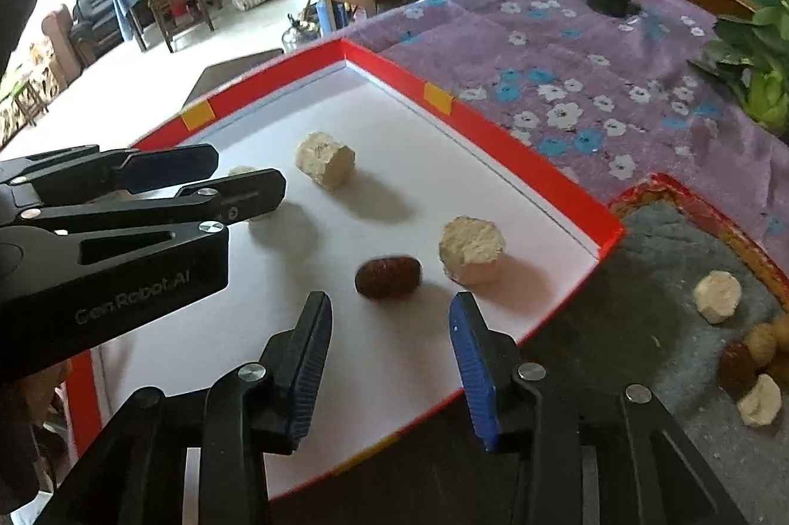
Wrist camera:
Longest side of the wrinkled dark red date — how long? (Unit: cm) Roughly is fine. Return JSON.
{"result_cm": 3}
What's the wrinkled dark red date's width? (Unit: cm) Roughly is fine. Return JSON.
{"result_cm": 2}
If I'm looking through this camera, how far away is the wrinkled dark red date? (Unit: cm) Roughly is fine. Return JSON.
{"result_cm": 15}
